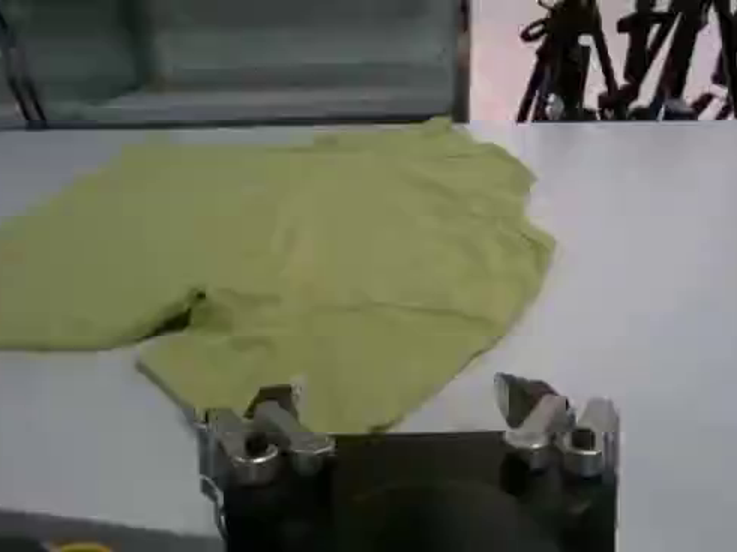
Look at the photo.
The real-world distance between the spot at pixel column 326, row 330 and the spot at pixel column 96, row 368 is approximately 141 mm.
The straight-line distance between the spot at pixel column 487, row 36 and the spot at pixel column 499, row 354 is 1269 mm.
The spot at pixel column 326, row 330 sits 316 mm from the camera.
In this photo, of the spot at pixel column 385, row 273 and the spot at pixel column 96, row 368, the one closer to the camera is the spot at pixel column 96, row 368.
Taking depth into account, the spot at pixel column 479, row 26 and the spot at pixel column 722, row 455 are 1334 mm apart.
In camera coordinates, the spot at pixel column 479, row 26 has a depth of 1313 mm.
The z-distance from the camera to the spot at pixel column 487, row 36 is 1324 mm.
